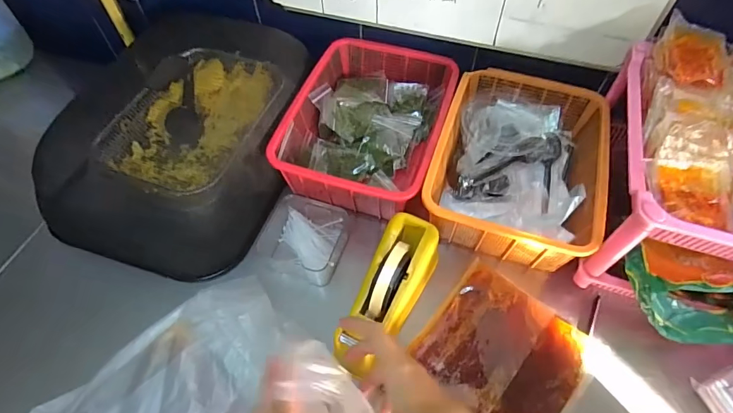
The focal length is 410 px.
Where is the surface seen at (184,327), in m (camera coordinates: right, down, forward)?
(-0.229, 0.153, 0.519)

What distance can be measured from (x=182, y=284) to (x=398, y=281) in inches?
15.28

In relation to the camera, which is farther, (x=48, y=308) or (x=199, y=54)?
(x=199, y=54)

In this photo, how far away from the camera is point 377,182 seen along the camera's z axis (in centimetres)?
65.8

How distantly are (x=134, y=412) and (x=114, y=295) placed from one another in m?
0.214

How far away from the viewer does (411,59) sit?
705mm

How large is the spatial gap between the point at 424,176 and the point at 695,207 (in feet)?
0.955

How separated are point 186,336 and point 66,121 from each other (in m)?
0.374

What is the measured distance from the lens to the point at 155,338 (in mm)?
516

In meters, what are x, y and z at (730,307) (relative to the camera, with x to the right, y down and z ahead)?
(0.424, 0.117, 0.478)

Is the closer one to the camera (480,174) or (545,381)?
(545,381)

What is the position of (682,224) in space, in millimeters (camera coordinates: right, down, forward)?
(308, 18, 399)

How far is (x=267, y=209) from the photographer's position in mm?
629

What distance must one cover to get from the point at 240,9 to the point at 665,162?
81.0 cm

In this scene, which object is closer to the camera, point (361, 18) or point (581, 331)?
point (581, 331)

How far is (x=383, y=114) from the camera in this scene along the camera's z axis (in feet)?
2.292

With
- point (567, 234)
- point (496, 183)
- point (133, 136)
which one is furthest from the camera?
point (133, 136)

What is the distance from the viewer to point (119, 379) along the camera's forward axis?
0.490 metres

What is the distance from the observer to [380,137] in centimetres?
67.5

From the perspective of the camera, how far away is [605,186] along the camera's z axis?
536 mm

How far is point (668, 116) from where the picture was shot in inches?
18.57

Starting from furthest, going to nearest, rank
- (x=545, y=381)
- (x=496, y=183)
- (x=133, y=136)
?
(x=133, y=136), (x=496, y=183), (x=545, y=381)

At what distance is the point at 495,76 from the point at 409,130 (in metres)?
0.166
